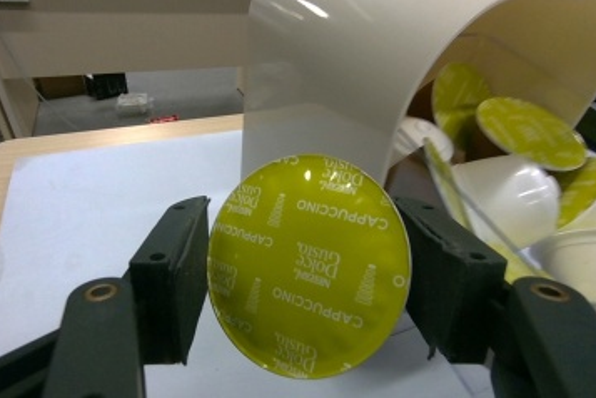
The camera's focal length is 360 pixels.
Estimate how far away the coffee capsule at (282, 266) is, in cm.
7.8
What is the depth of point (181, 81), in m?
2.256
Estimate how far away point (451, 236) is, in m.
0.077
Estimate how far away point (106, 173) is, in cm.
37.6
